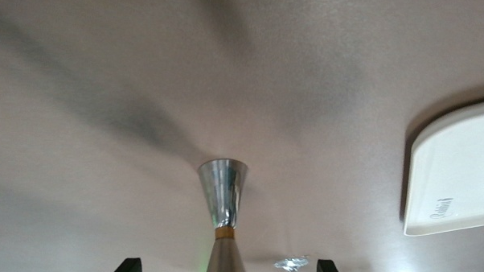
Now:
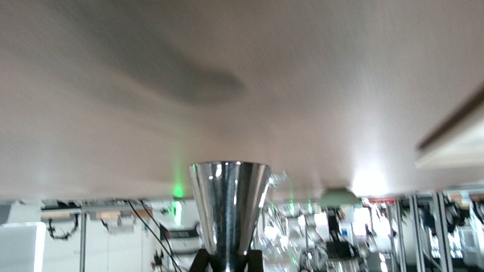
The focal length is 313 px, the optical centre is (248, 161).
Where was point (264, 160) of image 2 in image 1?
[288, 239]
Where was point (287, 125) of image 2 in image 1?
[302, 201]
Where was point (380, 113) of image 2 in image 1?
[361, 190]
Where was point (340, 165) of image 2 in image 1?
[352, 245]
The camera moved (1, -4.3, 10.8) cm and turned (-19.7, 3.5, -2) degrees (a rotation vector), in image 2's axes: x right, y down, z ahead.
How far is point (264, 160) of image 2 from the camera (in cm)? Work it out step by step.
In image 1: (288, 239)
Lens distortion: small
Without the rotation = (288, 239) rotated by (19.7, -3.5, 2) degrees = (267, 131)
Shift in y = 131 − 160 = -29 px
Pixels from centre = 131 − 161 = -30 px
Depth = (focal length × move down − pixels from centre × move ahead) / shift = (313 × (-4.3) − (-30) × 10.8) / (-29) = (-1345.9 − (-324)) / (-29) = -1021.9 / (-29) = 35.2 cm
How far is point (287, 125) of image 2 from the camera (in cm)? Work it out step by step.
In image 1: (302, 201)
Lens distortion: small
Without the rotation = (302, 201) rotated by (19.7, -3.5, 2) degrees = (283, 94)
Shift in y = 94 − 125 = -31 px
Pixels from centre = 94 − 161 = -67 px
Depth = (focal length × move down − pixels from centre × move ahead) / shift = (313 × (-4.3) − (-67) × 10.8) / (-31) = (-1345.9 − (-723.6)) / (-31) = -622.3 / (-31) = 20.1 cm
